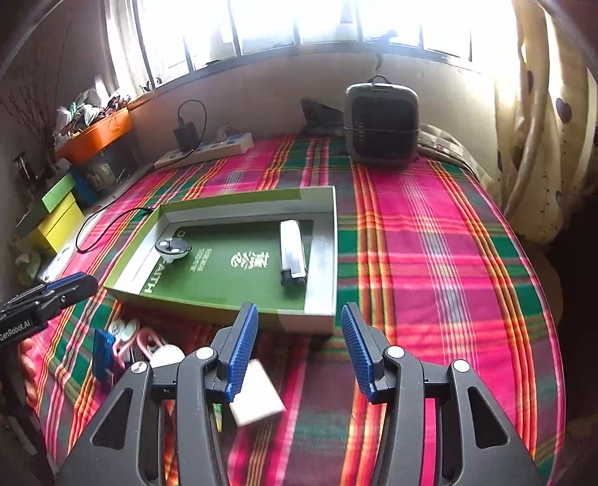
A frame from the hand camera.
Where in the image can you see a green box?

(321, 262)

